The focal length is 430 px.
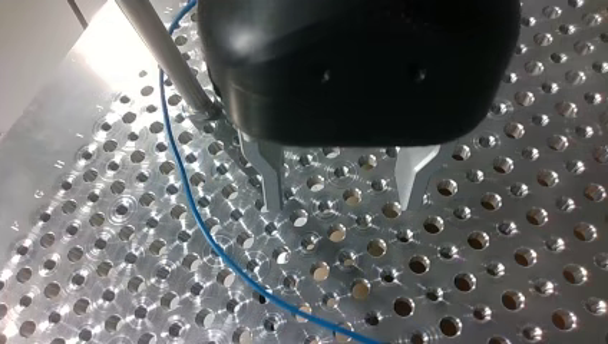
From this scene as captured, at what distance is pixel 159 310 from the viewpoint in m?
0.206

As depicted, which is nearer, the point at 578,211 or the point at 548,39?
the point at 578,211

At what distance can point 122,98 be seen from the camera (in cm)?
26.2

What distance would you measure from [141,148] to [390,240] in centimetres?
14.7

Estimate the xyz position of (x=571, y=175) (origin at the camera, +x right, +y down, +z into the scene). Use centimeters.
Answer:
(12.0, -0.5, 20.1)

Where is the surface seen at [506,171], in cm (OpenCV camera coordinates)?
(9.4, -0.7, 20.8)

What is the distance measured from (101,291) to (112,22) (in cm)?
18.0

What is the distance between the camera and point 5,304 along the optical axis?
8.61 inches

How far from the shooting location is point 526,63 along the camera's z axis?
0.749 feet

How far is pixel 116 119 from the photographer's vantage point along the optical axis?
25.6cm

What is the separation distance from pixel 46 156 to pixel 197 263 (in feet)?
0.389

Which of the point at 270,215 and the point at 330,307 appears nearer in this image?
the point at 330,307

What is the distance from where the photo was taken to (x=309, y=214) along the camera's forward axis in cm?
21.3

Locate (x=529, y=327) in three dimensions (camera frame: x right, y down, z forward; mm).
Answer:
(90, 58, 178)

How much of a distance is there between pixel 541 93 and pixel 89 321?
248 millimetres

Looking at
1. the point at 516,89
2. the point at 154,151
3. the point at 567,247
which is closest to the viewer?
the point at 567,247

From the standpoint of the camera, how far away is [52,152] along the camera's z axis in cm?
25.4

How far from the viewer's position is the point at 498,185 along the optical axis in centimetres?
20.4

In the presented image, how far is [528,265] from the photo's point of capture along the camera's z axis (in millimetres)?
189

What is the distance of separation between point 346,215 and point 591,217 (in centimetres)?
10.7

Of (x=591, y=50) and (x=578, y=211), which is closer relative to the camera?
(x=578, y=211)

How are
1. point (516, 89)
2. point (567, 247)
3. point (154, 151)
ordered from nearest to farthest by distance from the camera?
point (567, 247) → point (516, 89) → point (154, 151)

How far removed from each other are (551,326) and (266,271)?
0.402 ft
